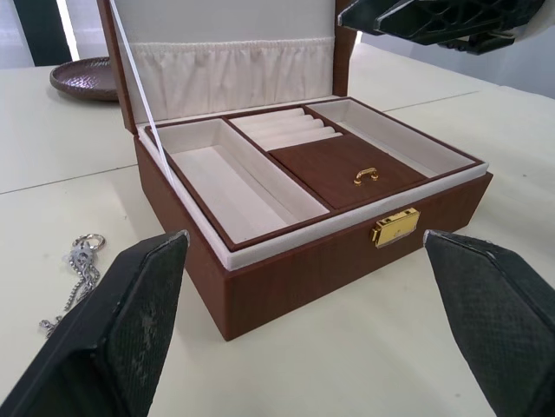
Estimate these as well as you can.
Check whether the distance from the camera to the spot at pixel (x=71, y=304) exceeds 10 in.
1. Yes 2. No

2. No

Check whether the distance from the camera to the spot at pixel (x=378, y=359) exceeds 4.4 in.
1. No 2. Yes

2. Yes

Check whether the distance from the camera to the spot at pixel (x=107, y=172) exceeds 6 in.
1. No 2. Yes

2. Yes

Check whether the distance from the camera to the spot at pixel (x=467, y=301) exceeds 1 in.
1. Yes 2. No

1. Yes

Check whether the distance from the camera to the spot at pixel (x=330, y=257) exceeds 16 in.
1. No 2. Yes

1. No

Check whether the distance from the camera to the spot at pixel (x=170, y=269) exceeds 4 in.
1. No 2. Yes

1. No

